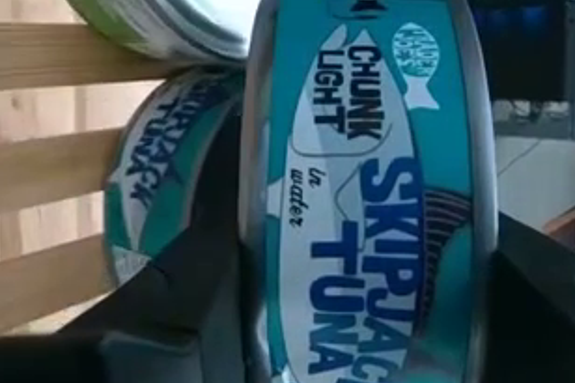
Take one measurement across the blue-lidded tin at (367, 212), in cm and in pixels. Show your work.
True span ≈ 3.4 cm
Opposite edges: (239, 212), (495, 212)
Span in pixels = 495 - 239 = 256 px
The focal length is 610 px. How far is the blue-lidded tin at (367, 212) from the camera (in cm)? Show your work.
Distance = focal length · true span / span in pixels = 610 · 3.4 / 256 = 8.1 cm
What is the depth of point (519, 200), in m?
3.275
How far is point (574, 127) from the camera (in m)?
2.514
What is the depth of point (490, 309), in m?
0.079
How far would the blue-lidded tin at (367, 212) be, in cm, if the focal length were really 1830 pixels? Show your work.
Distance = focal length · true span / span in pixels = 1830 · 3.4 / 256 = 24.3 cm
